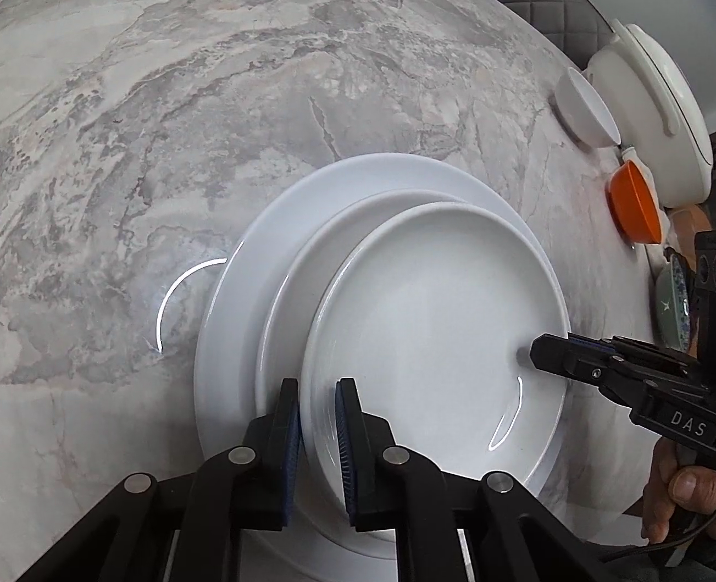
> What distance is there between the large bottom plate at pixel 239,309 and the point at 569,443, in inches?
11.1 in
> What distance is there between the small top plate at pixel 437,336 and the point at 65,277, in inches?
7.1 in
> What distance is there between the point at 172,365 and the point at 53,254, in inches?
3.2 in
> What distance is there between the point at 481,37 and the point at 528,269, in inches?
13.3 in
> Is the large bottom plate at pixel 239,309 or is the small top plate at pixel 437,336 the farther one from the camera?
the small top plate
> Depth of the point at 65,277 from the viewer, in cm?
11.3 cm
